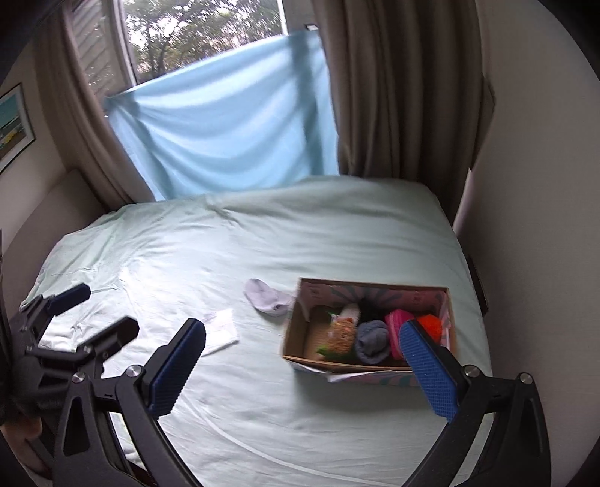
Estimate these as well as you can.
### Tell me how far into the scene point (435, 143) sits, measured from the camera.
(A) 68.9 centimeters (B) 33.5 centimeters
A

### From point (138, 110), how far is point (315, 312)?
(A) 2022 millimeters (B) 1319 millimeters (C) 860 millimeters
B

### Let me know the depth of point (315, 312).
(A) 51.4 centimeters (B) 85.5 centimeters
A

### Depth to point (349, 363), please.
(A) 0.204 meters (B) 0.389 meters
B

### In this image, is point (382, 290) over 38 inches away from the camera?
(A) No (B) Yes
A

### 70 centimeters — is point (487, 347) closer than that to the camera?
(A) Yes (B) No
A

